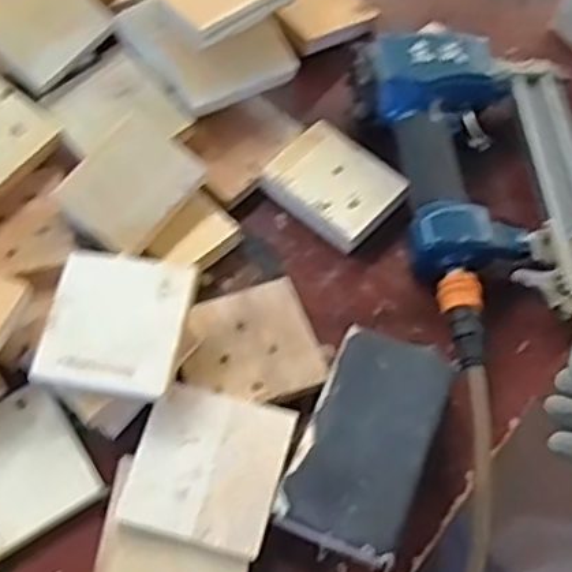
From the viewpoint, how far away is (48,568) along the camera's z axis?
0.473 meters

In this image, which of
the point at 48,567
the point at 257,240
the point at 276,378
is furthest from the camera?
the point at 257,240

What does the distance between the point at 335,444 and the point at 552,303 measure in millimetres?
181

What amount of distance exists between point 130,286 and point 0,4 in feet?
0.859

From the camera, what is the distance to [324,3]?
67.9 centimetres

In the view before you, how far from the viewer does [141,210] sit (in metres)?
0.557

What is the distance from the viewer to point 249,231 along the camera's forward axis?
59.9 centimetres

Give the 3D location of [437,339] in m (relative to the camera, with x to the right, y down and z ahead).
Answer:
(0.105, 0.037, 0.558)

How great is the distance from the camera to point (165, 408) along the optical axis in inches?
19.42

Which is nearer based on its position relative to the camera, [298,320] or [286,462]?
[286,462]

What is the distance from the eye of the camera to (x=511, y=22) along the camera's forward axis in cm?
71.4

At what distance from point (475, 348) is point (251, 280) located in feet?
0.532

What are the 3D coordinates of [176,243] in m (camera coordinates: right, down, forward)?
(-0.080, -0.031, 0.575)

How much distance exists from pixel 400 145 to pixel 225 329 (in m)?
0.198

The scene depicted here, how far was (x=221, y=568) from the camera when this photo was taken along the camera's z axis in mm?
467

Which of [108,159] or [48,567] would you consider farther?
[108,159]

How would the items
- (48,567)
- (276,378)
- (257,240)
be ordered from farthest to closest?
(257,240) → (276,378) → (48,567)

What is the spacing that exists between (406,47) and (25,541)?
1.455 ft

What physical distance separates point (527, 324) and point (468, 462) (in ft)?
0.356

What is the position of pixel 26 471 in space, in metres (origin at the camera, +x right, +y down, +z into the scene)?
(-0.165, 0.118, 0.493)

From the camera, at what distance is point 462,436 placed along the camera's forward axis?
1.724 feet

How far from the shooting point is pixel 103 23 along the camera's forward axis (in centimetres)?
60.9

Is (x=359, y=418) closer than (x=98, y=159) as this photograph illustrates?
Yes
